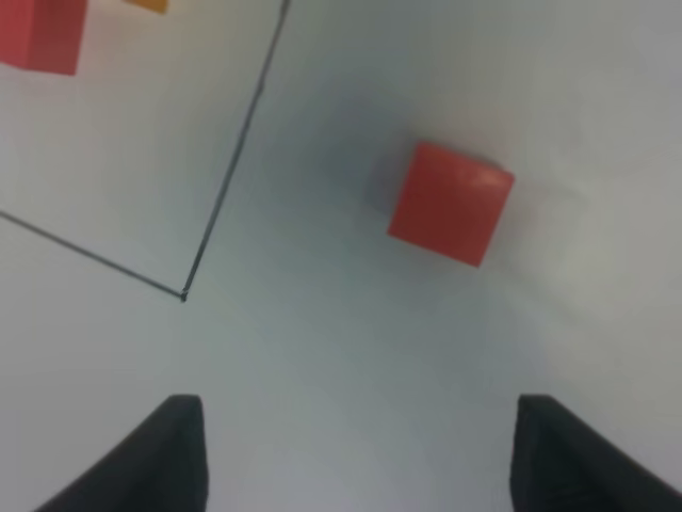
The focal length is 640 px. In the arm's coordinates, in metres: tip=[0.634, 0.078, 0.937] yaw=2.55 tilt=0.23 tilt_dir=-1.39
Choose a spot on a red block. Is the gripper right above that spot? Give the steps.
Red block: at (453, 197)
Spot straight below the gripper: (412, 246)
Offset right in the picture ≈ 0.016 m
Offset up in the picture ≈ 0.021 m
Picture right, in the arm's axes = (cos(yaw), sin(yaw)) = (cos(2.55), sin(2.55)) = (-0.830, 0.558)
Picture up, in the arm's axes = (-sin(yaw), cos(yaw)) = (-0.558, -0.830)
Move = offset right · picture right + offset up · picture up = 0.016 · (-0.830, 0.558) + 0.021 · (-0.558, -0.830) = (-0.025, -0.009) m
Target = tip + move = (0.634, 0.078) + (-0.025, -0.009) = (0.609, 0.069) m
Distance to move = √((-0.025)² + (-0.009)²) = 0.027 m
Lined up (within 0.02 m)? 0.027 ≥ 0.02, so no
